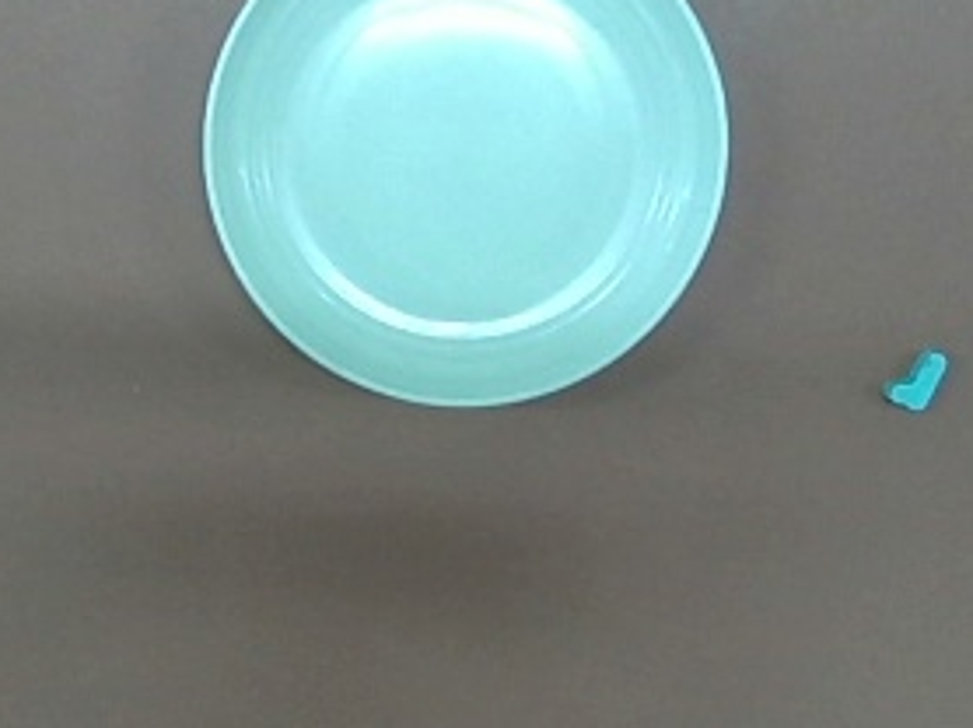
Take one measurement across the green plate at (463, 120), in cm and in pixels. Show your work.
Real size ≈ 19.8 cm
Edges: (204, 145), (726, 145)
Apparent size = 726 - 204 = 522 px
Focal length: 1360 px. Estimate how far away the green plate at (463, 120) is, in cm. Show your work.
Distance = focal length × real size / apparent size = 1360 × 19.8 / 522 = 51.6 cm
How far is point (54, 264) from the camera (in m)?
0.543
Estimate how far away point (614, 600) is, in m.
0.560
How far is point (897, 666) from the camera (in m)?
0.565
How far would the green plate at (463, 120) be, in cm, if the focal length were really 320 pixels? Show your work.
Distance = focal length × real size / apparent size = 320 × 19.8 / 522 = 12.1 cm
